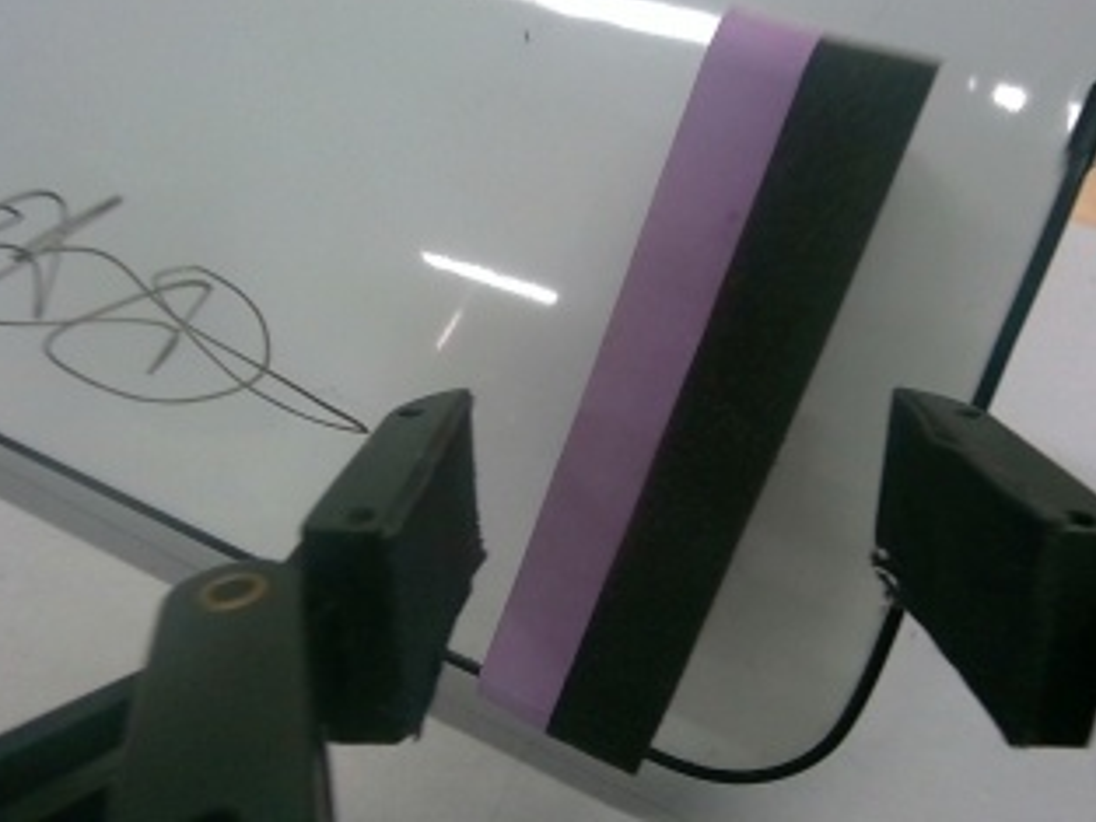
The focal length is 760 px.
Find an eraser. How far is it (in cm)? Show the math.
Location: (712, 365)
Endpoints: (550, 731), (830, 41)
Span in the image = √((830 - 550)² + (731 - 41)²) = 745 px
Real span ≈ 12.1 cm
Distance from the camera = focal length · real span / span in the image = 760 · 12.1 / 745 = 12.3 cm
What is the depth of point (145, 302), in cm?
18.7
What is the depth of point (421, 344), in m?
0.166
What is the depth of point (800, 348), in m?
0.115
